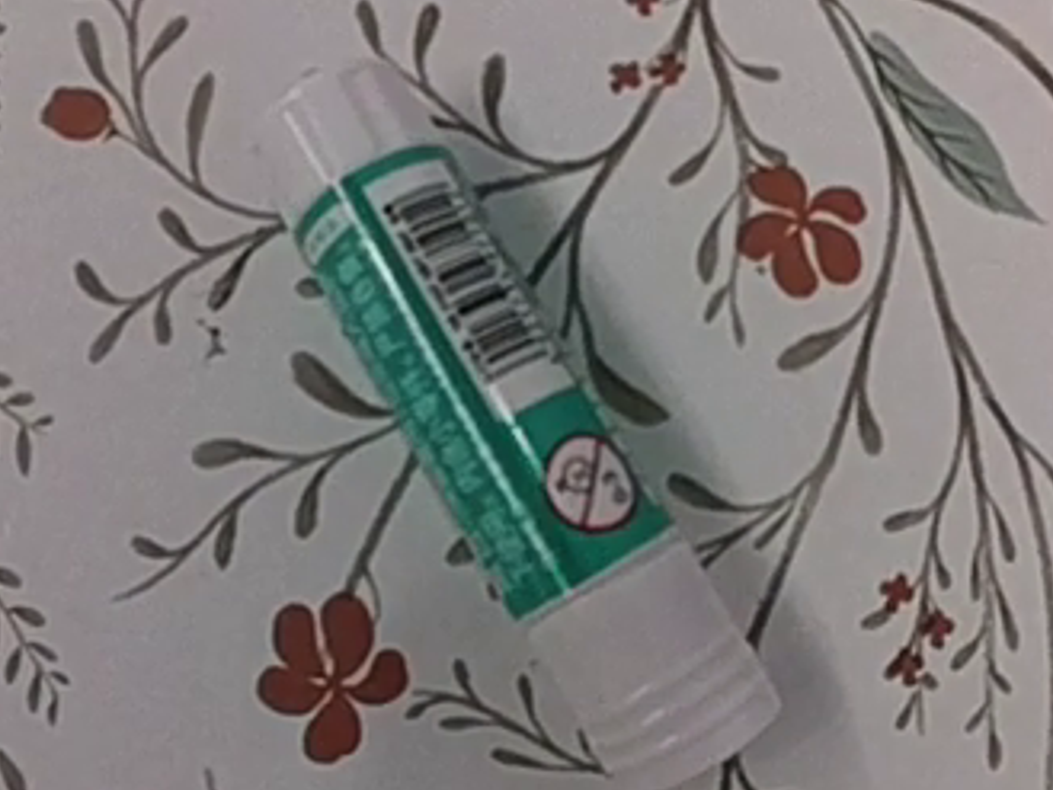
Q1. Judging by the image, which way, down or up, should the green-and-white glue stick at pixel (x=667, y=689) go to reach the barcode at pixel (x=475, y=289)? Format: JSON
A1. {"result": "up"}

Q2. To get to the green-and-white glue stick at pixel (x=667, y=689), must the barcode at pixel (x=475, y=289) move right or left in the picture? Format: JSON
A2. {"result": "right"}

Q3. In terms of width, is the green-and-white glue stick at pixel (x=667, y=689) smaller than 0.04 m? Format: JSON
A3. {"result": true}

